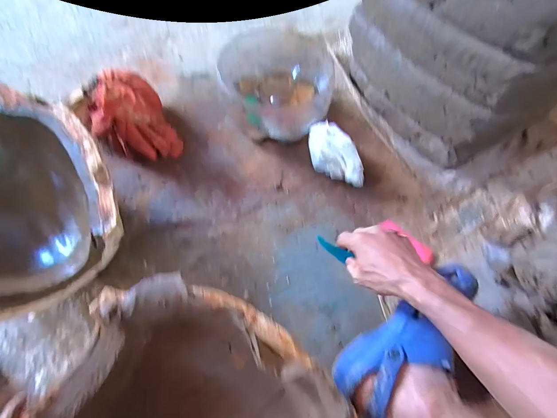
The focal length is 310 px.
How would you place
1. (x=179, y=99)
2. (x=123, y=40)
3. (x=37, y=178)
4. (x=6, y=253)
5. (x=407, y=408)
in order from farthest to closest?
1. (x=123, y=40)
2. (x=179, y=99)
3. (x=37, y=178)
4. (x=6, y=253)
5. (x=407, y=408)

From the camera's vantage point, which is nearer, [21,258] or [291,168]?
[21,258]

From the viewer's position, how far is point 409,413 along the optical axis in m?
0.390

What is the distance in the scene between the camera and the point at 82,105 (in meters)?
0.602

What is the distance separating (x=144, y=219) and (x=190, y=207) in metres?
0.090

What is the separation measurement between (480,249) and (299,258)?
0.351 metres

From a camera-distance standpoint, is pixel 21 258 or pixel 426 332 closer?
pixel 426 332

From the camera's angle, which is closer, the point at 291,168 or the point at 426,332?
the point at 426,332

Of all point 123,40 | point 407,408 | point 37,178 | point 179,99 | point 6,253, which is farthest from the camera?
point 123,40

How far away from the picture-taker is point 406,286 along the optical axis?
381 millimetres

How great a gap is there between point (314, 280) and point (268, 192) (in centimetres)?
20.1

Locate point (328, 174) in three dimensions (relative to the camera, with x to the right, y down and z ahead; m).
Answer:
(0.105, -0.073, 0.651)

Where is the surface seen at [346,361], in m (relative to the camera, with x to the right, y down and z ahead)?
(0.098, 0.222, 0.451)

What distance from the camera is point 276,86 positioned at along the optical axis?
75.3cm

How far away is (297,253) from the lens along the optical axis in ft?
1.904

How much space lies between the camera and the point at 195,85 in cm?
77.3

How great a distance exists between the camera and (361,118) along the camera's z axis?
2.452 feet

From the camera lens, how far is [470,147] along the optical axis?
68.1 centimetres

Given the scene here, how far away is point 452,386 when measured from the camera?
1.317ft

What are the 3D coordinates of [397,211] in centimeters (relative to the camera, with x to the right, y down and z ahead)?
(24.2, 0.6, 63.4)

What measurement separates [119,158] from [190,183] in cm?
16.3

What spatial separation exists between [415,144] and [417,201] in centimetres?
14.9

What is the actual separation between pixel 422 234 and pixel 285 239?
0.272 meters
